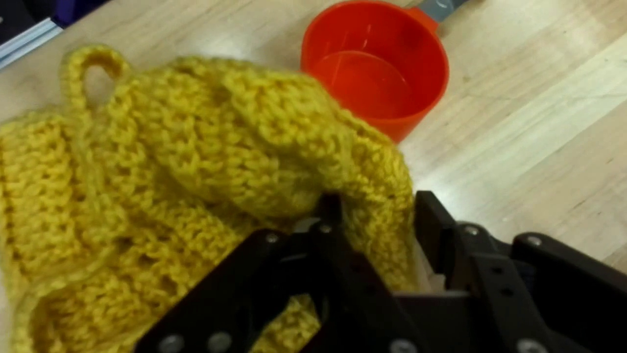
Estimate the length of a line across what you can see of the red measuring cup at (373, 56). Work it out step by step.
Actual span ≈ 6.8 cm
Edges: (303, 41), (448, 74)
Span in the image = √((448 - 303)² + (74 - 41)²) = 149 px
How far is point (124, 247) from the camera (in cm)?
14.6
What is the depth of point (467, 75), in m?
0.187
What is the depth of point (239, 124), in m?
0.123
